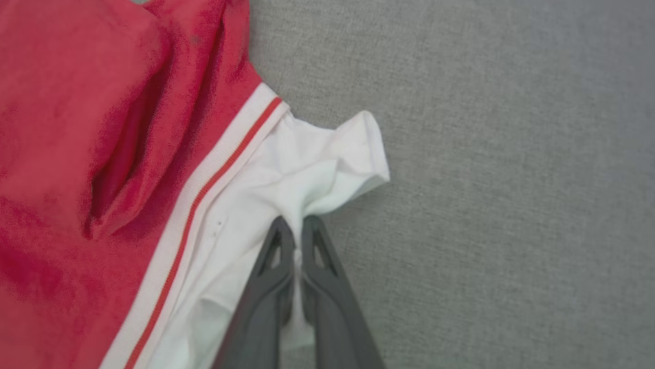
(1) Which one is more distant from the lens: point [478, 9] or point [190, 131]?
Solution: Point [478, 9]
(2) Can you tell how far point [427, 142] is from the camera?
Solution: 0.18 m
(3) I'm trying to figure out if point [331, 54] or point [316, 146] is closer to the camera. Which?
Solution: Point [316, 146]
